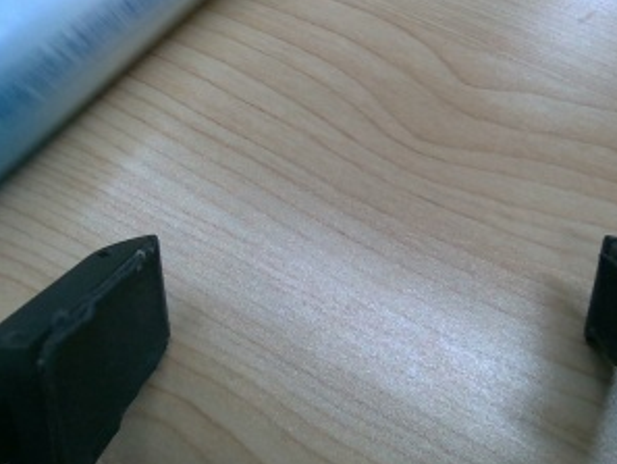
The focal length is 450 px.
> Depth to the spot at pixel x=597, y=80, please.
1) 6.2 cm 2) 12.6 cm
2) 12.6 cm
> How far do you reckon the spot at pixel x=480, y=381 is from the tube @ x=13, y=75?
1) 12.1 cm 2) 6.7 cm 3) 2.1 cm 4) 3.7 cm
1) 12.1 cm
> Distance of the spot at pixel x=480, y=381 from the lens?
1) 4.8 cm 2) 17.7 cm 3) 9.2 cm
3) 9.2 cm
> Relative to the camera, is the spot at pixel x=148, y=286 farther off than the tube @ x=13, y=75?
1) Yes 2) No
2) No
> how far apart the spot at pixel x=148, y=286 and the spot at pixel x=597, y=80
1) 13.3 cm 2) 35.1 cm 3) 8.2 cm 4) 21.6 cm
1) 13.3 cm
